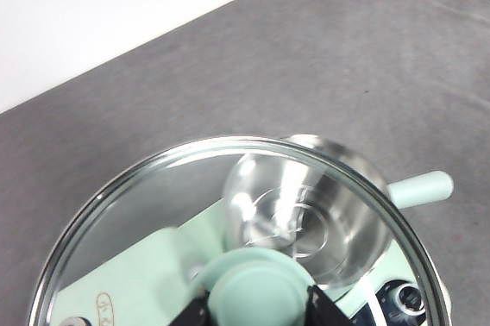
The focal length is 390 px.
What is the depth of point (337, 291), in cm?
23.8
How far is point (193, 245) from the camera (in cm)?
20.0
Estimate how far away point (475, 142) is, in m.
0.586
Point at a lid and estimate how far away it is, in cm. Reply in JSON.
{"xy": [227, 216], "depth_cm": 20.5}
